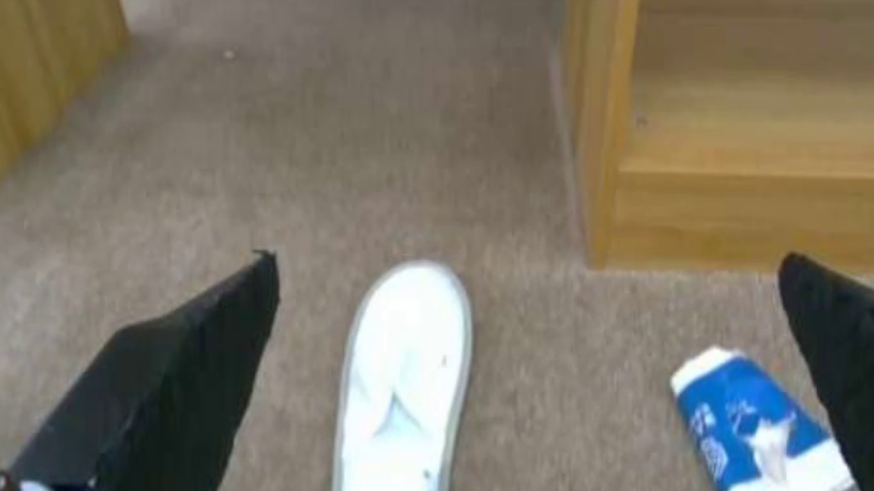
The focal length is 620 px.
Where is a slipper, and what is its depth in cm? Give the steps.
Pixel: (400, 433)
Edges: (335, 429), (454, 445)
Size in pixels = √((454 - 335)² + (445 - 429)²) = 120 px
True size ≈ 9.2 cm
Distance = focal length × true size / size in pixels = 620 × 9.2 / 120 = 47.5 cm
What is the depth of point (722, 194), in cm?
56.5
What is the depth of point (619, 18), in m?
0.51
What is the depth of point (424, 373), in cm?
50.6
